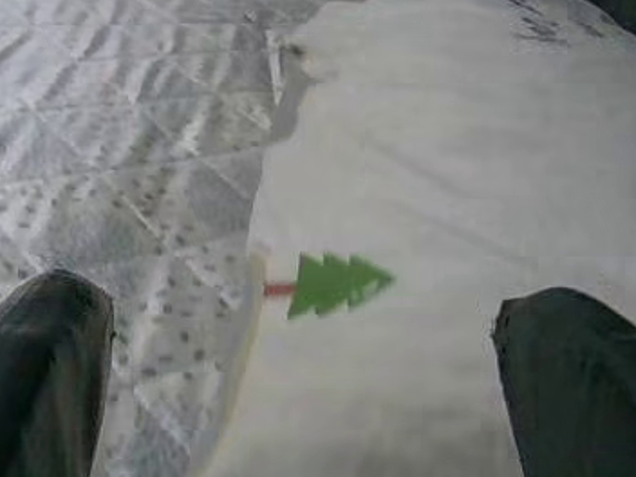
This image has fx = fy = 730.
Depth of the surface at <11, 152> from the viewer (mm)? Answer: 554mm.
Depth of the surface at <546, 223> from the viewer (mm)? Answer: 326mm.
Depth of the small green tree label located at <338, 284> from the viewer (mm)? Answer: 323mm.
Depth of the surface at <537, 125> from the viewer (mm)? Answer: 388mm.
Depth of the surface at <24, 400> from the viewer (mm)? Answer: 65mm.
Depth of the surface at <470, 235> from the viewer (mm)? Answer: 325mm.
